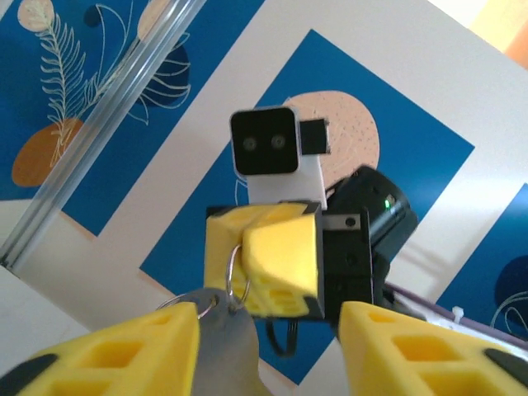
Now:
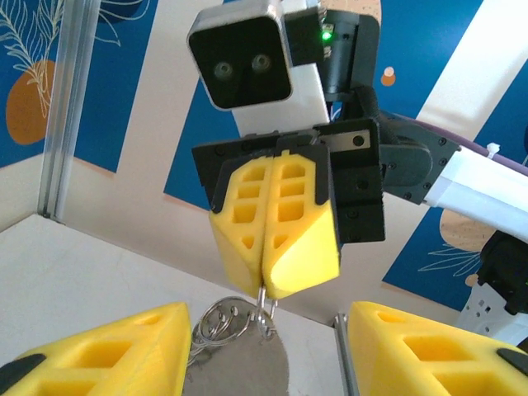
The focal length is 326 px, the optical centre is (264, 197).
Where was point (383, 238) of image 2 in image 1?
moved
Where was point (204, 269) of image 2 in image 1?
hidden
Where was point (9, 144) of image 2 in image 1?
[6, 181]
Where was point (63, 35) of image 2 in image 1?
[101, 104]
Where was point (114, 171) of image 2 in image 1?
[96, 234]
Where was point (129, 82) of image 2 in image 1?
[144, 156]
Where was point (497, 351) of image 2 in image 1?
on the gripper
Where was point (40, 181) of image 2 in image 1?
[15, 226]
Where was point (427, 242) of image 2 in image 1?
hidden
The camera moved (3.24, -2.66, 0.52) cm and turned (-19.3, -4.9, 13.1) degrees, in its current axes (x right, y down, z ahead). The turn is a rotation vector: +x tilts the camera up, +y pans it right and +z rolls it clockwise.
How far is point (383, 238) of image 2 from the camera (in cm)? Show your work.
Same point in image 1: it moved, so can't triangulate
Estimated depth ≈ 17.9 cm
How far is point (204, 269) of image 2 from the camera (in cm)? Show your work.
Same point in image 1: hidden, so can't triangulate
Estimated depth ≈ 78.1 cm
